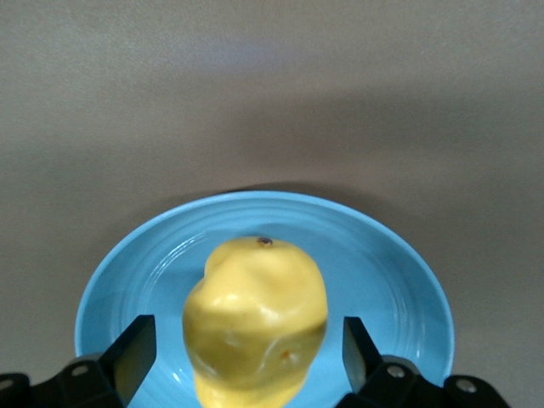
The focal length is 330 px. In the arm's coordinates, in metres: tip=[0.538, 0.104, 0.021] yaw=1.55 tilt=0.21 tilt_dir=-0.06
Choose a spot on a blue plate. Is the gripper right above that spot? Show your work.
Blue plate: at (378, 282)
Spot straight below the gripper: (252, 325)
Gap right in the image ≈ 0.070 m
Gap up in the image ≈ 0.008 m
Image right, in the arm's axes = (cos(yaw), sin(yaw)) = (cos(1.55), sin(1.55)) = (0.021, 1.000)
Image up, in the arm's axes = (-sin(yaw), cos(yaw)) = (-1.000, 0.021)
Move = gap right × image right + gap up × image up = 0.070 × (0.021, 1.000) + 0.008 × (-1.000, 0.021) = (-0.007, 0.070) m
Target = tip + move = (0.538, 0.104) + (-0.007, 0.070) = (0.531, 0.174) m
Length of the move = √((-0.007)² + 0.070²) = 0.070 m
Lined up (within 0.02 m)? 0.070 ≥ 0.02, so no
